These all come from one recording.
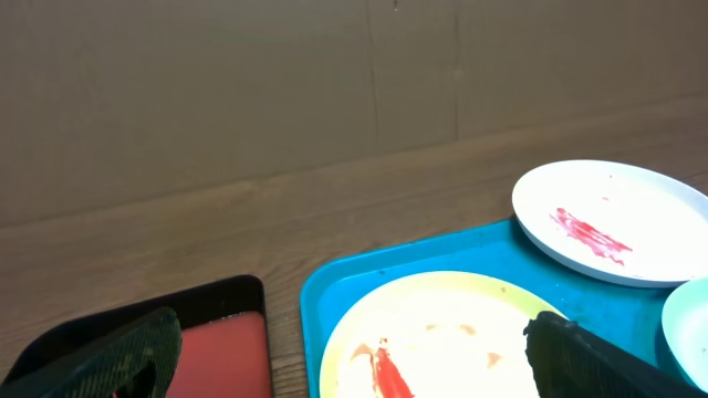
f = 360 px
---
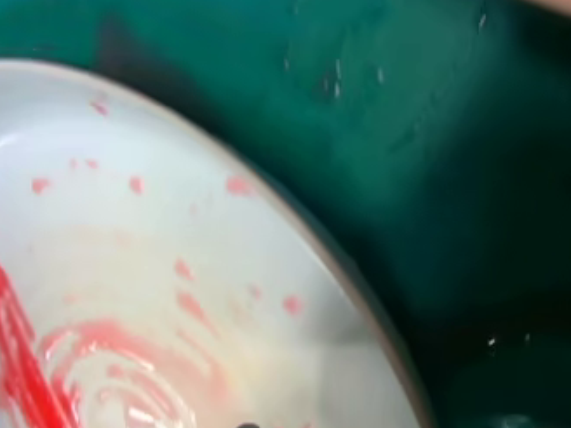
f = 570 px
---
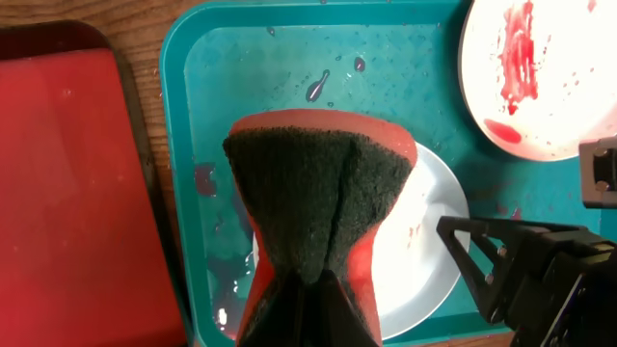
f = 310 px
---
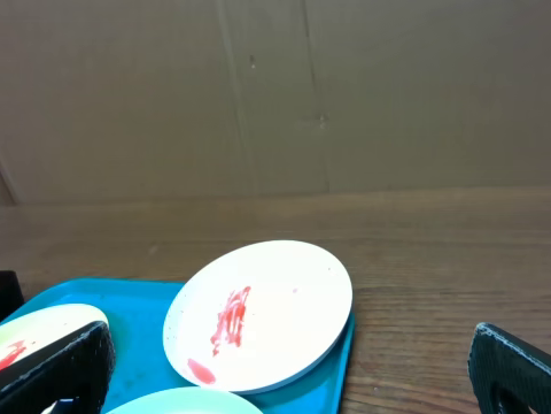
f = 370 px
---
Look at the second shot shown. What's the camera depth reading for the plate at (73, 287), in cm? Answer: 14.7 cm.
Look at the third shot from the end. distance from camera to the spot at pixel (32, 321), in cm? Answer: 15.8 cm.
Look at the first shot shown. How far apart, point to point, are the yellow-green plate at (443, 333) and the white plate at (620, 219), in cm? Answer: 23.7 cm.
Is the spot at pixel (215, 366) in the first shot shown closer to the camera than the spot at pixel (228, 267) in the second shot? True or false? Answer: False.
